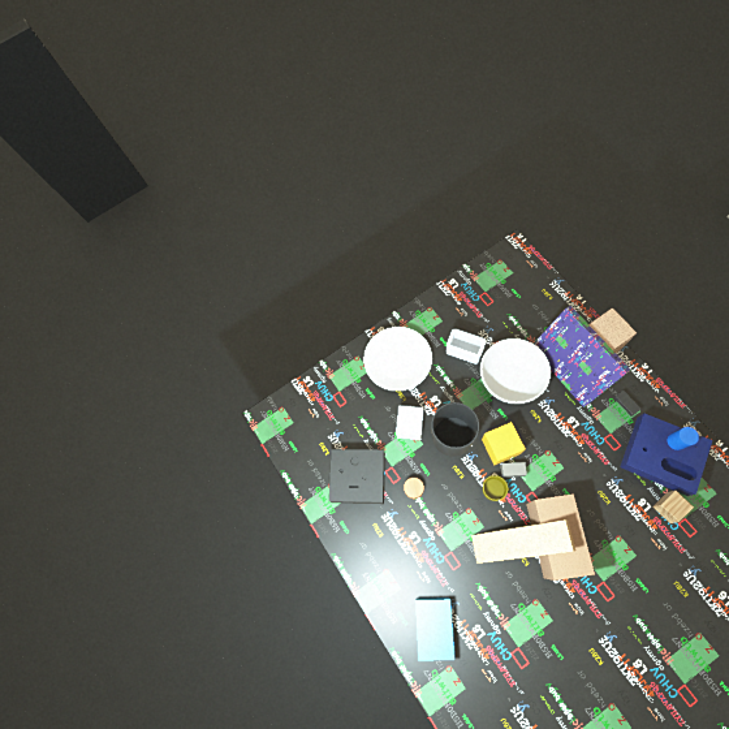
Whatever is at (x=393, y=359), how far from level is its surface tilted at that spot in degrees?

0

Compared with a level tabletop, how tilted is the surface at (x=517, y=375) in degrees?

0

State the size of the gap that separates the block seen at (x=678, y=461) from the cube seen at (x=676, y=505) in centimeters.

1.0

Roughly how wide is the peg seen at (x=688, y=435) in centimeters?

3.3

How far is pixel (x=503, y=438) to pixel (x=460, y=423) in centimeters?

10.5

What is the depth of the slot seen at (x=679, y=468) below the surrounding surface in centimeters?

2.2

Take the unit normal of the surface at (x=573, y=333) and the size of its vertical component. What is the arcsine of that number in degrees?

27

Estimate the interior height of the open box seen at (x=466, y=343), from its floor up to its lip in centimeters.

3.5

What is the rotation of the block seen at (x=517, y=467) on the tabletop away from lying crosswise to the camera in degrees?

2

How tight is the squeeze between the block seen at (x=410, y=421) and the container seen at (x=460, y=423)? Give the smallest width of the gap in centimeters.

2.1

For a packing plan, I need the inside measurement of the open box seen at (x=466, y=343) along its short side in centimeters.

3.3

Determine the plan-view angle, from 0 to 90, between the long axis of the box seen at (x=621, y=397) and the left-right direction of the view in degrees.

55

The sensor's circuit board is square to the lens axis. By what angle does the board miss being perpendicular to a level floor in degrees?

70

